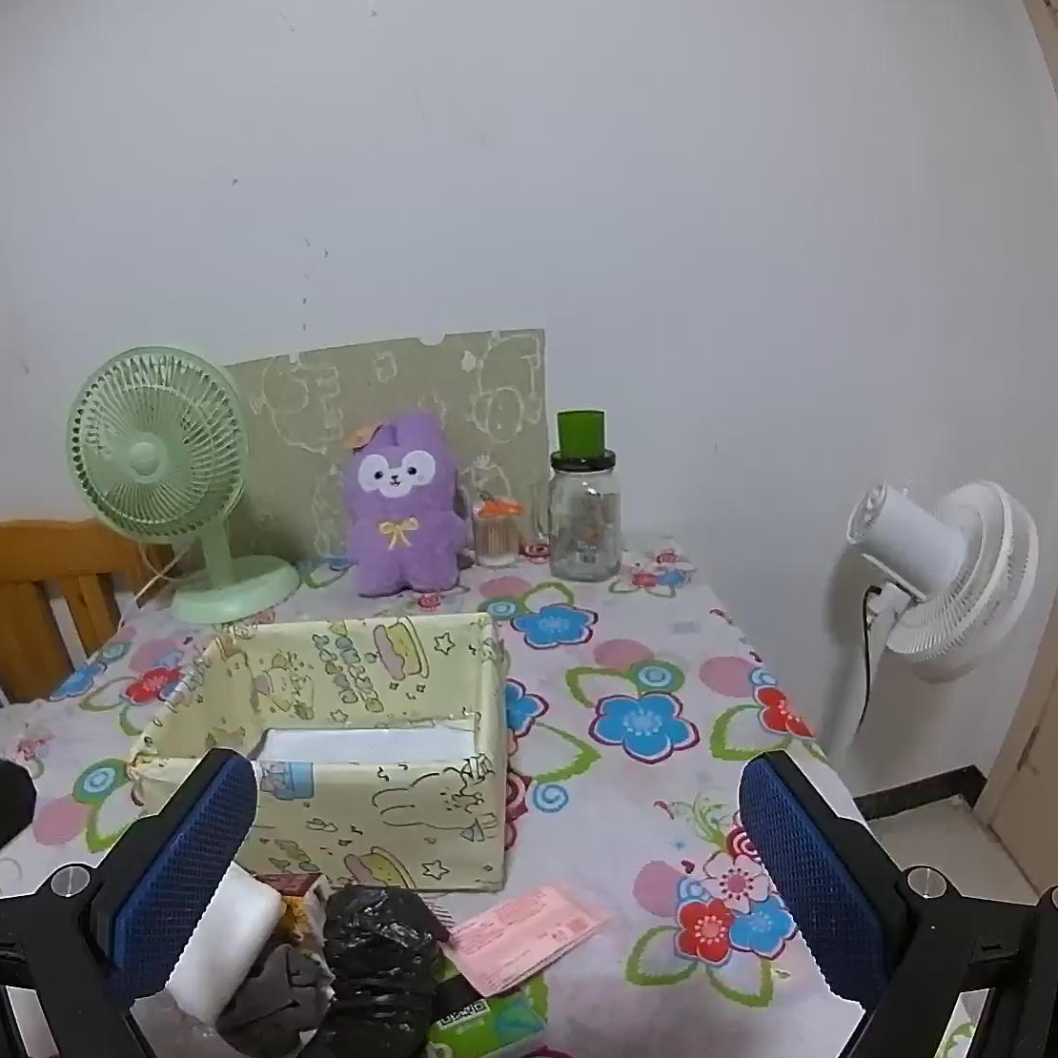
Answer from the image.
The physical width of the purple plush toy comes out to 13 cm.
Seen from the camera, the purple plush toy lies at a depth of 64 cm.
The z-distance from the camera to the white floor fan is 58 cm.
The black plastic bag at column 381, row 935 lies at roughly 21 cm from the camera.
